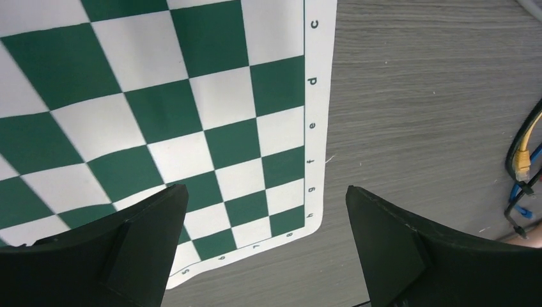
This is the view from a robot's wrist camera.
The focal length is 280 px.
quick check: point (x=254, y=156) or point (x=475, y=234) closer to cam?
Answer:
point (x=254, y=156)
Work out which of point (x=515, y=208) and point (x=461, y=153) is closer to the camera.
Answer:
point (x=461, y=153)
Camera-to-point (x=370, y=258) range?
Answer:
11.3 cm
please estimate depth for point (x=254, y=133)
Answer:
20.1 cm
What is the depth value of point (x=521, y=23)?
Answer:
22.0 cm
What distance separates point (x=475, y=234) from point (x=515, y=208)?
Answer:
7.8 cm
